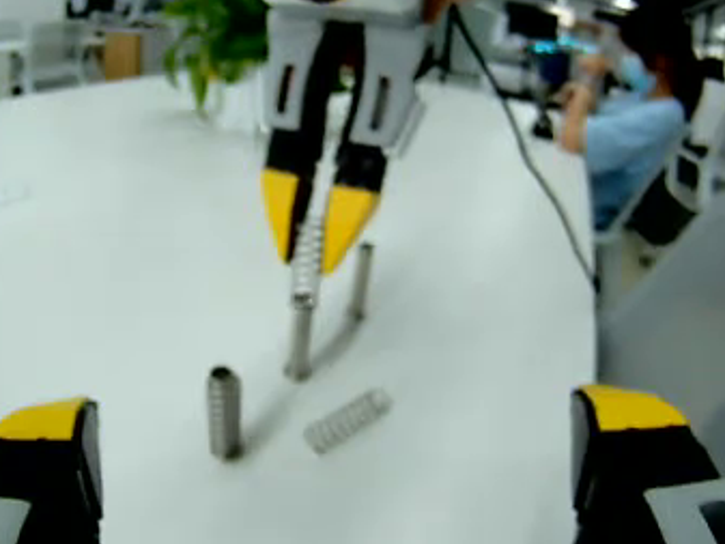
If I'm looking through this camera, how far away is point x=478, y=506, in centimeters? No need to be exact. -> The depth is 21 cm.
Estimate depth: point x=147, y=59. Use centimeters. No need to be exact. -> Depth: 376 cm.
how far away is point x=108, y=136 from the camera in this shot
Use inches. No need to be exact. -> Around 25 in.
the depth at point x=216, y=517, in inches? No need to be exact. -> Looks like 7 in.
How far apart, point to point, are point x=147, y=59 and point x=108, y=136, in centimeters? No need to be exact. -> 401 cm
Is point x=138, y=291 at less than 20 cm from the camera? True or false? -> false
